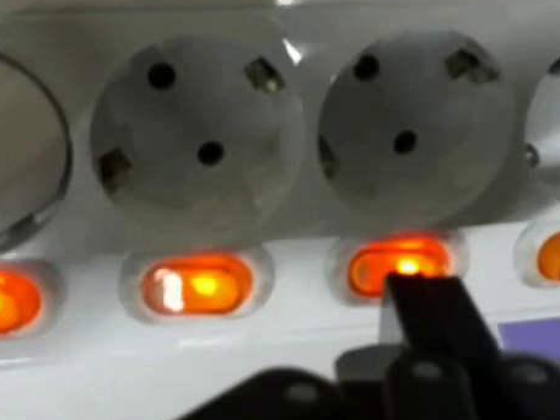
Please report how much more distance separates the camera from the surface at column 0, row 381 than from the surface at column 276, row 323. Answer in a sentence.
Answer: The depth gap between the surface at column 276, row 323 and the farther surface at column 0, row 381 is 3.1 centimetres.
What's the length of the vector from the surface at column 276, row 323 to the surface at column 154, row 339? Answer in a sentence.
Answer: The actual distance between the surface at column 276, row 323 and the surface at column 154, row 339 is close to 2.6 centimetres.
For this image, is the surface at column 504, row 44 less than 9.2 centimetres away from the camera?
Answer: no
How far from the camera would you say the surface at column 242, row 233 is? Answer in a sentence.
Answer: Along the camera's viewing axis, the surface at column 242, row 233 is 17.6 centimetres out.
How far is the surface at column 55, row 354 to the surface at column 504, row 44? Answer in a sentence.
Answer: The surface at column 55, row 354 and the surface at column 504, row 44 sit about 10.6 centimetres from each other.
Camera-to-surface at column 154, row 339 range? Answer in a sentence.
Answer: The distance between the lens and the surface at column 154, row 339 is 18.3 centimetres.
